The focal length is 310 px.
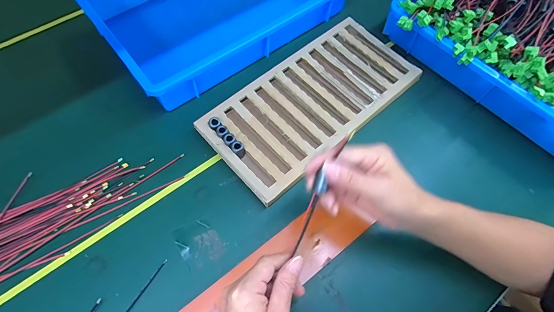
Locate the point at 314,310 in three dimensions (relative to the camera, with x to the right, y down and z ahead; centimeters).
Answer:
(4.8, 19.8, 40.2)

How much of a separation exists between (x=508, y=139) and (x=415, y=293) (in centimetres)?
30.2

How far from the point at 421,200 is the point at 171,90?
39.4 cm

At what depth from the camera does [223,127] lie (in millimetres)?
474

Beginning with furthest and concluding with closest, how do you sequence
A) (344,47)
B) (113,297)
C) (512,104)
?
(344,47) → (512,104) → (113,297)

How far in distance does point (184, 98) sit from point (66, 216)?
239 millimetres

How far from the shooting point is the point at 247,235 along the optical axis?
1.445 feet

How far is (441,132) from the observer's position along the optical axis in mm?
522

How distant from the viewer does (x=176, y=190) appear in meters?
0.46

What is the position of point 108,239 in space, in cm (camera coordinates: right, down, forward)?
(-22.9, 11.3, 42.7)

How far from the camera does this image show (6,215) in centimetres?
43.5

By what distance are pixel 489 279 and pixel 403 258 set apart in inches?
4.09

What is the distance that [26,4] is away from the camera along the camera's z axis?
943mm

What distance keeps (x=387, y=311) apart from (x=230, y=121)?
1.130ft

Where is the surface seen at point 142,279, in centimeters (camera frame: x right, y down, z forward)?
(-17.6, 16.1, 41.2)

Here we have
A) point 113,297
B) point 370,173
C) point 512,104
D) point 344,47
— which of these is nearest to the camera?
point 370,173

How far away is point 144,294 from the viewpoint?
0.41 meters

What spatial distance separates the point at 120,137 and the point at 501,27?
2.024 ft

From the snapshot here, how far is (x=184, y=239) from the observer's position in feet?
1.42

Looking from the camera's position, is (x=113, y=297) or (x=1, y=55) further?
(x=1, y=55)

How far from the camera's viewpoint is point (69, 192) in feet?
1.49

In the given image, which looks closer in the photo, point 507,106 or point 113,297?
point 113,297

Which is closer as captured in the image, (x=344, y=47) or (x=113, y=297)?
(x=113, y=297)
